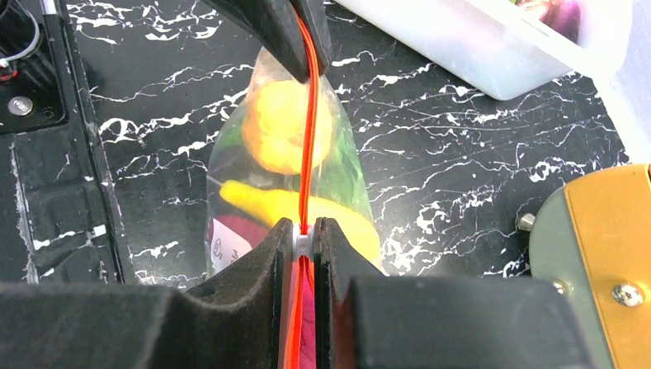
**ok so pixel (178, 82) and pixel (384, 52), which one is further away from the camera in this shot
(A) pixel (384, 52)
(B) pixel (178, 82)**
(A) pixel (384, 52)

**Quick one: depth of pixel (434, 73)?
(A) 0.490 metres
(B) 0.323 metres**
(A) 0.490 metres

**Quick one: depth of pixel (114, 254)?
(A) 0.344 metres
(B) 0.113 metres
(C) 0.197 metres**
(A) 0.344 metres

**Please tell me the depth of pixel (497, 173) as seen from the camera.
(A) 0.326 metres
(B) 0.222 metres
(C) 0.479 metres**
(C) 0.479 metres

